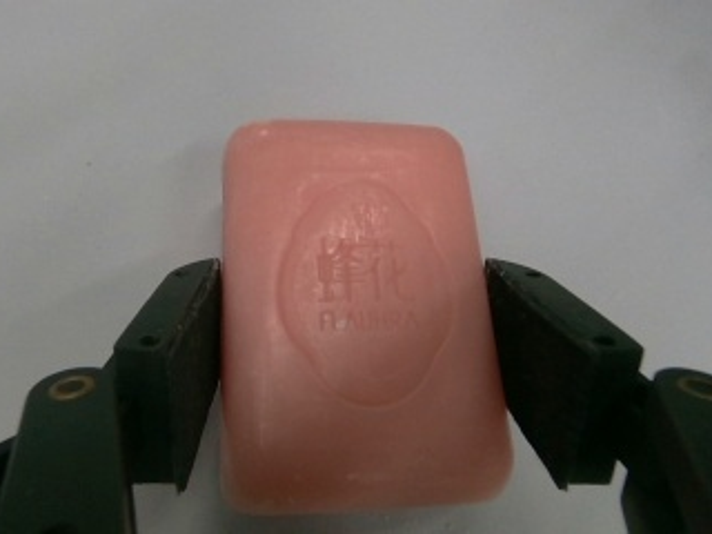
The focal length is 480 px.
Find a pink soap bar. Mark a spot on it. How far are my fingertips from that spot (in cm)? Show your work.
Where the fingertips would meet: pixel (341, 299), depth ≈ 11.4 cm
Pink soap bar: pixel (363, 408), depth ≈ 7.9 cm
Forward = object depth − fingertip depth = 7.9 − 11.4 = -3.5 cm
Right of the fingertips ≈ 0.1 cm
Down from the fingertips ≈ 1.6 cm
Straight-line distance = √(forward² + right² + down²) = √((-3.5)² + 0.1² + 1.6²) = 3.8 cm
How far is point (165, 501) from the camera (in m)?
0.097
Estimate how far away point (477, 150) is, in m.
0.136
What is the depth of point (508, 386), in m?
0.086
